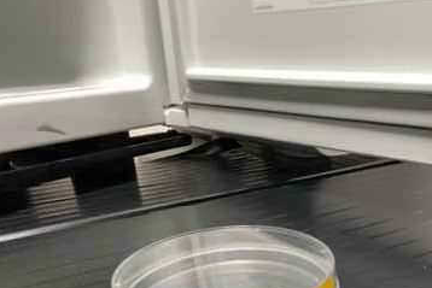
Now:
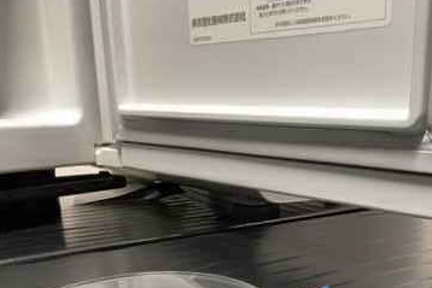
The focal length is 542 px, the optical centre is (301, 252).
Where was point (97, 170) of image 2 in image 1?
[165, 129]
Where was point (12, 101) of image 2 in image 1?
[86, 68]
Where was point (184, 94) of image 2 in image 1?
[247, 59]
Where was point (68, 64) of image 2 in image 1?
[137, 32]
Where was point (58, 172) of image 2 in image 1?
[132, 133]
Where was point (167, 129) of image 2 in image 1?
[231, 92]
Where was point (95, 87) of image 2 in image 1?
[162, 52]
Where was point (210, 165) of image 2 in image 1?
[273, 125]
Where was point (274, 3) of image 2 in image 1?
out of view
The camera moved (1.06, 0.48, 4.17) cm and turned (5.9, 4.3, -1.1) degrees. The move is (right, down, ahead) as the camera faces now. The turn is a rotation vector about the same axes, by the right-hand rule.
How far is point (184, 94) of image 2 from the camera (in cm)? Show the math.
Same point in image 1: (247, 59)
Lens distortion: small
Corrected for the turn = (247, 59) rotated by (-5.9, -4.3, 1.1) degrees = (211, 117)
Parallax in x = 211 - 184 = 27 px
Pixels from centre = 211 - 301 = -90 px
Depth = (focal length · move right - pixels from centre · move ahead) / parallax = (542 · 1.06 - (-90) · 4.17) / 27 = (574.52 - (-375.3)) / 27 = 949.82 / 27 = 35.2 cm
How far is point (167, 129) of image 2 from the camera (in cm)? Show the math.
Same point in image 1: (231, 92)
Lens distortion: small
Corrected for the turn = (231, 92) rotated by (-5.9, -4.3, 1.1) degrees = (194, 148)
Parallax in x = 194 - 167 = 27 px
Pixels from centre = 194 - 301 = -107 px
Depth = (focal length · move right - pixels from centre · move ahead) / parallax = (542 · 1.06 - (-107) · 4.17) / 27 = (574.52 - (-446.19)) / 27 = 1020.71 / 27 = 37.8 cm
